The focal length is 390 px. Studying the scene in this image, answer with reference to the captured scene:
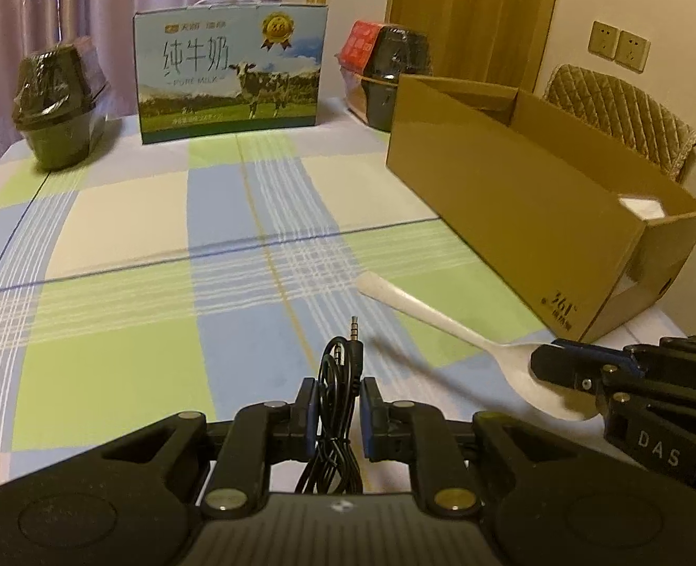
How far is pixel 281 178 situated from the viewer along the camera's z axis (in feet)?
1.469

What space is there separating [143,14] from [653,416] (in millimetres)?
607

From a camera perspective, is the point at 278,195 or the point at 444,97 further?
the point at 278,195

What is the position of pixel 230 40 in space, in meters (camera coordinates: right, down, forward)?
(-0.160, -0.334, 0.445)

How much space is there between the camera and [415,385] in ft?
0.830

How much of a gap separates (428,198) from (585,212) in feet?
0.691

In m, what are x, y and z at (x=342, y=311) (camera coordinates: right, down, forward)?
(-0.004, 0.021, 0.299)

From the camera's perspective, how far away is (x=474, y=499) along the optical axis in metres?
0.058

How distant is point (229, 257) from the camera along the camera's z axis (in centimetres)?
33.2

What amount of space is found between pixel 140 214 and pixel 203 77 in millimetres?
238

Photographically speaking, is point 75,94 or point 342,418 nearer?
point 342,418

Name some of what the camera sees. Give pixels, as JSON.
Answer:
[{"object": "coiled black audio cable", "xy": [337, 405]}]

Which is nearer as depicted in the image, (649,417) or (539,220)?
(649,417)

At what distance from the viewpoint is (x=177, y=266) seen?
31.5cm

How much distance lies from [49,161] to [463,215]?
54.0 cm

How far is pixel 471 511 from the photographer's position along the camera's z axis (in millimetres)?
56

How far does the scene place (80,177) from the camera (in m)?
0.413

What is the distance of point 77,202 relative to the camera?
372 mm
